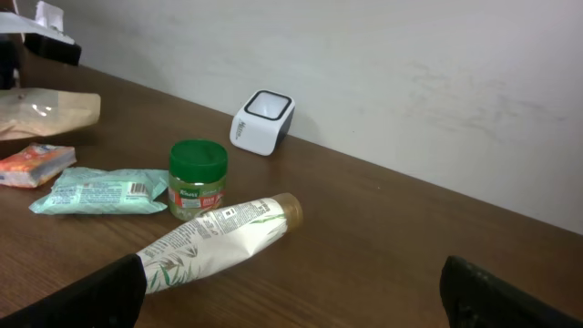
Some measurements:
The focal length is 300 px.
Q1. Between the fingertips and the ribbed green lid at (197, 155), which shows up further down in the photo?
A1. The fingertips.

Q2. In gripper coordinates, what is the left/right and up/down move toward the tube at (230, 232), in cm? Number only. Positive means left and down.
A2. [6.2, 12.0]

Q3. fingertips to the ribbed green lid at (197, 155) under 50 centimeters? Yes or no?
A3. Yes.

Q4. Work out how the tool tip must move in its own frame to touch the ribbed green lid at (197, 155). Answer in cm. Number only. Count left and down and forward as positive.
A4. [10.6, 6.1, 23.7]

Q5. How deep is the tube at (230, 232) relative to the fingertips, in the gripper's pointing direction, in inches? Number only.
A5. 6.9

